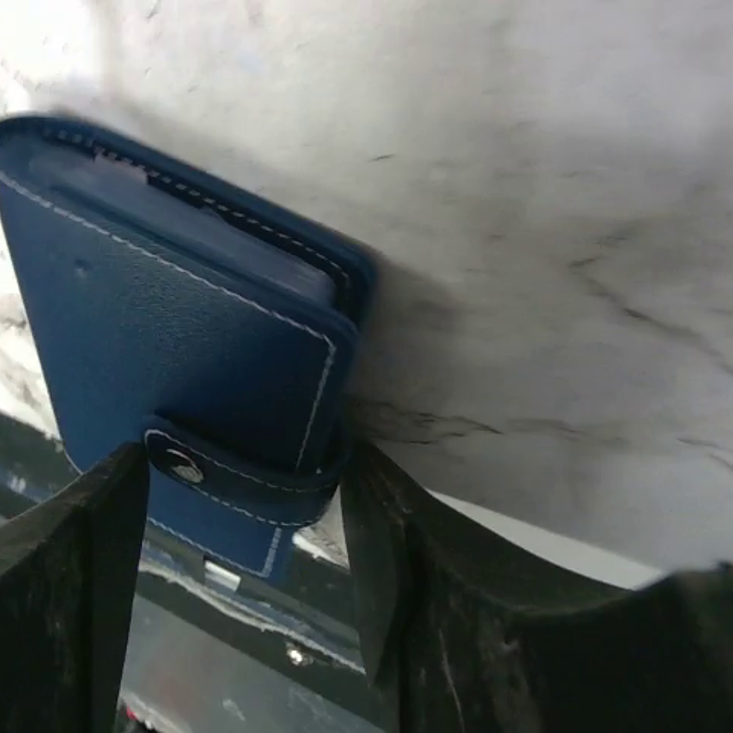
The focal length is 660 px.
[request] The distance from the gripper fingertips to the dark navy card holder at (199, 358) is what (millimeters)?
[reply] 34
